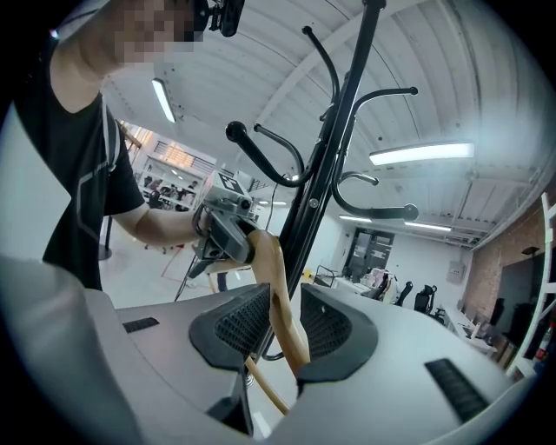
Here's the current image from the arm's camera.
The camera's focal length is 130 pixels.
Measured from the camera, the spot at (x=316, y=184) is 0.17 m away.
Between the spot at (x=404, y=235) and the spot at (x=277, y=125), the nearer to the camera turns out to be the spot at (x=277, y=125).
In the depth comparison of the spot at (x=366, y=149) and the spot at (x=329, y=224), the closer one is the spot at (x=366, y=149).
